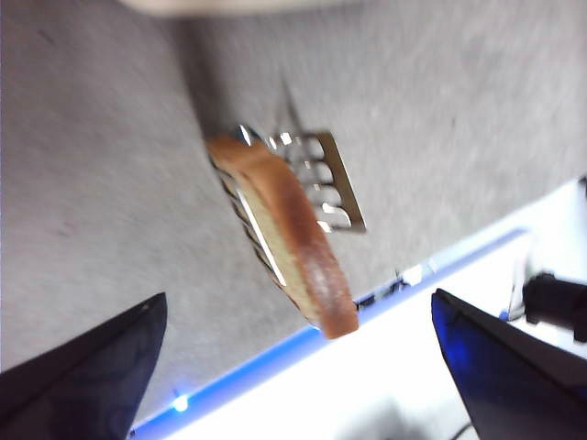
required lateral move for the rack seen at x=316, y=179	right
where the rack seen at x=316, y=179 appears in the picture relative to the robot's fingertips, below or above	above
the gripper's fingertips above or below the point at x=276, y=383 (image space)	above
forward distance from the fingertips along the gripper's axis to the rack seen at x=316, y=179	23.0 centimetres
